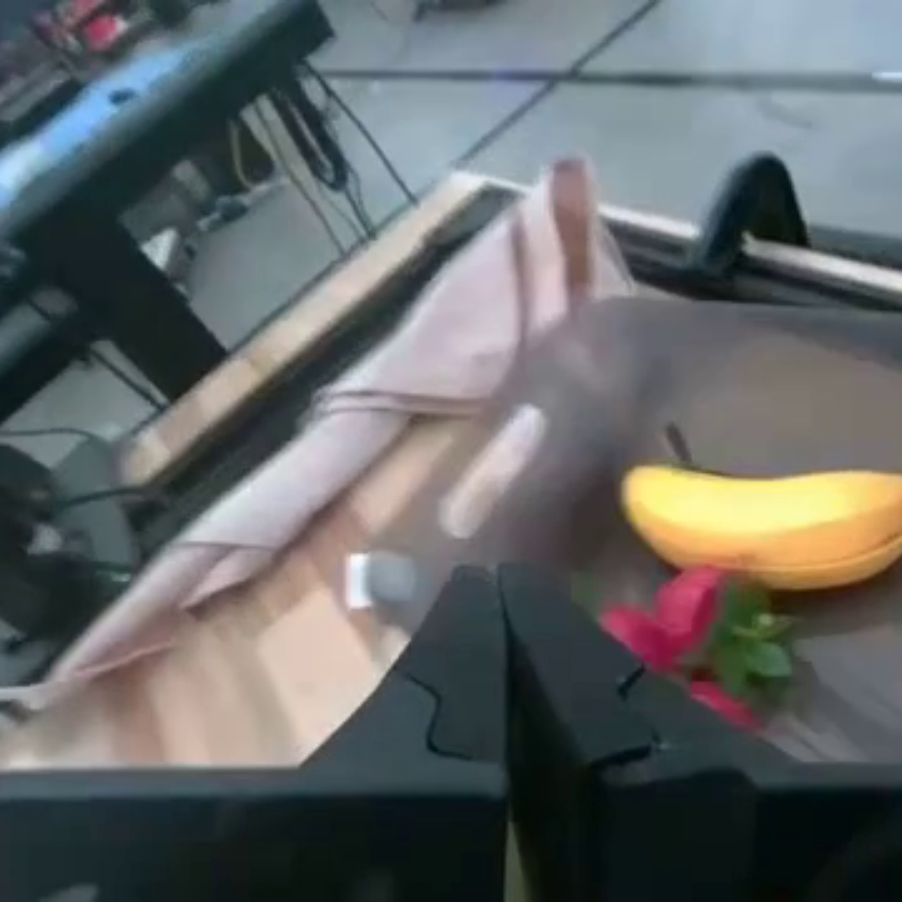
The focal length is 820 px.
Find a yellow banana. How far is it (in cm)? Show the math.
Position in the image: (808, 529)
Edges: (774, 587), (777, 479)
Apparent span = √((777 - 774)² + (587 - 479)²) = 108 px
Real span ≈ 3.4 cm
Depth = focal length · real span / apparent span = 820 · 3.4 / 108 = 25.8 cm
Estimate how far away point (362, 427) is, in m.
0.435
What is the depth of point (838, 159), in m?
1.822
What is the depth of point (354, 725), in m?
0.064
